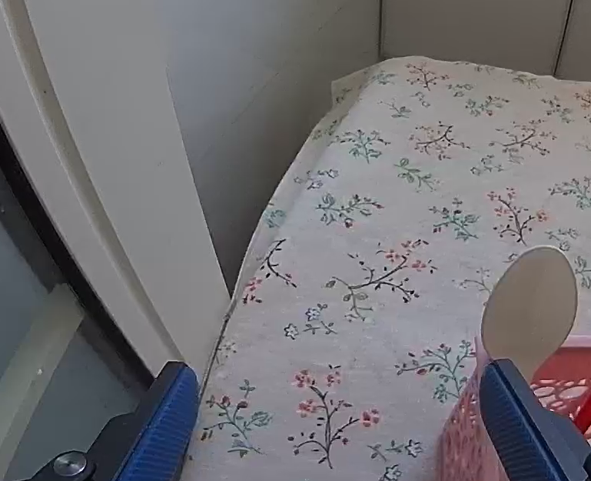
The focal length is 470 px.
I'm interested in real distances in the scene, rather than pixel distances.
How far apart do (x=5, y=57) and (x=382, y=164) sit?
32.8 cm

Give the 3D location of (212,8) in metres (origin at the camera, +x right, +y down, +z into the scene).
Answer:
(-0.081, -0.216, 0.403)

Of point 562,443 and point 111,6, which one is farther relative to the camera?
point 111,6

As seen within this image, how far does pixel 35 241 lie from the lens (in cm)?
14.9

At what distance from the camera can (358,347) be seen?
28.2 cm

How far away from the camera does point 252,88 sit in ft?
1.71

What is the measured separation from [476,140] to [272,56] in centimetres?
26.9

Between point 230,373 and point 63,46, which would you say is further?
point 230,373

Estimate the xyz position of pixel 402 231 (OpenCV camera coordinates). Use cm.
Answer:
(7.9, -0.7, 34.6)

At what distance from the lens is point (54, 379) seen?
0.15 meters

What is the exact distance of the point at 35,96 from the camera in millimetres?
119

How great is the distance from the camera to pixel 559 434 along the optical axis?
7.5 centimetres

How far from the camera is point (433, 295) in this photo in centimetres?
30.6

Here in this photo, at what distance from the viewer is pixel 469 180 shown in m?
0.38

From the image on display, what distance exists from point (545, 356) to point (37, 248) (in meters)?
0.19

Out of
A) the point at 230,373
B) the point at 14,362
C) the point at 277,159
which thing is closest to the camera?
the point at 14,362

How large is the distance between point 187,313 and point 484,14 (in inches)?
35.67
